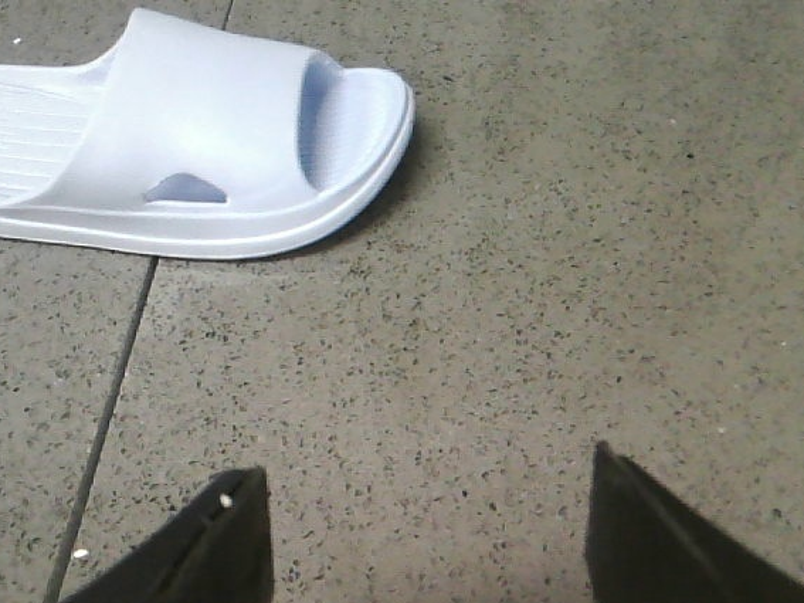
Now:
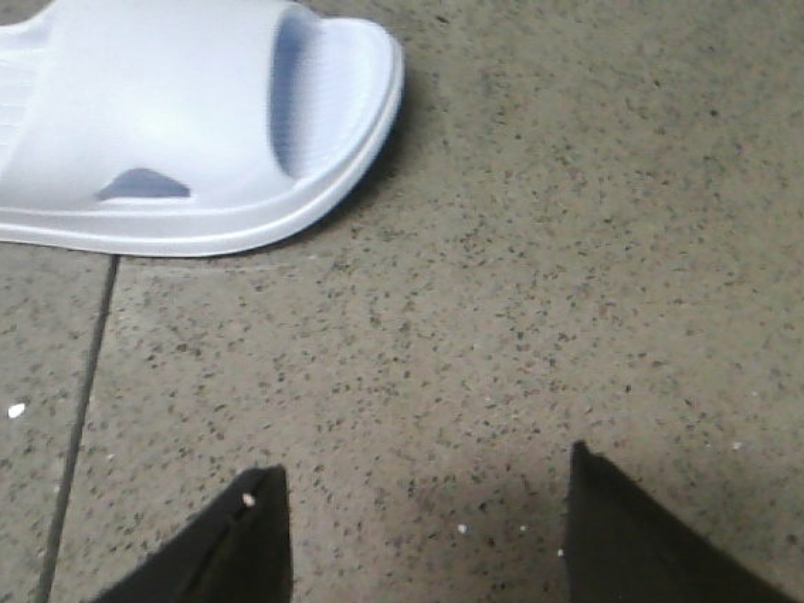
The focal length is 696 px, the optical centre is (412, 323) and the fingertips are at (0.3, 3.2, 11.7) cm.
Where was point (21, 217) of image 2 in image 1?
[73, 217]
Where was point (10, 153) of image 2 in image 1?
[64, 167]
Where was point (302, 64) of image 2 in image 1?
[326, 105]
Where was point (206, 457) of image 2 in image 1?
[229, 426]
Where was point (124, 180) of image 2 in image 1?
[167, 184]
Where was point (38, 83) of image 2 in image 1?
[95, 111]
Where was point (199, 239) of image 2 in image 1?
[230, 241]
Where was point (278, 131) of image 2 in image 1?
[304, 151]
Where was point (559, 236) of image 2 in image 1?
[554, 251]
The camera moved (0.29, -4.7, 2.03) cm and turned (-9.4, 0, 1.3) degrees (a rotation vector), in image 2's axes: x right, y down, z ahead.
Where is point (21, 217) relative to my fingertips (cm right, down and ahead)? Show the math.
Same point in image 1: (73, 217)
Lens distortion: small
Without the rotation = (73, 217) rotated by (9.4, 0, -1.3) degrees = (56, 104)
Disparity in y = 104 - 217 = -113 px
Pixels from centre = 104 - 323 = -219 px
Depth = (focal length * move down - pixels from centre * move ahead) / disparity = (696 * (-4.7) - (-219) * 2.03) / (-113) = (-3271.2 - (-444.57)) / (-113) = -2826.63 / (-113) = 25.0 cm
Right of the camera = (x - centre x) * depth / focal length = (21 - 412) * 25.0 / 696 = -14.0 cm
Down from the camera = (y - centre y) * depth / focal length = (217 - 323) * 25.0 / 696 = -3.8 cm
From the fingertips = (right, down, depth) - fingertips = (-14.0, -3.8, 25.0) - (0.3, 3.2, 11.7) = (-14.3, -7.0, 13.3) cm
Between the fingers? no
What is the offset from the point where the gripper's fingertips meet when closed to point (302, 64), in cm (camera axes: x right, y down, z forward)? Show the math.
Same point in image 1: (326, 105)
Lens distortion: small
Without the rotation = (326, 105) rotated by (9.4, 0, -1.3) degrees = (313, -26)
Disparity in y = -26 - 64 = -90 px
Pixels from centre = -26 - 323 = -349 px
Depth = (focal length * move down - pixels from centre * move ahead) / disparity = (696 * (-4.7) - (-349) * 2.03) / (-90) = (-3271.2 - (-708.47)) / (-90) = -2562.73 / (-90) = 28.5 cm
Right of the camera = (x - centre x) * depth / focal length = (302 - 412) * 28.5 / 696 = -4.5 cm
Down from the camera = (y - centre y) * depth / focal length = (64 - 323) * 28.5 / 696 = -10.6 cm
From the fingertips = (right, down, depth) - fingertips = (-4.5, -10.6, 28.5) - (0.3, 3.2, 11.7) = (-4.8, -13.8, 16.8) cm
Between the fingers? no
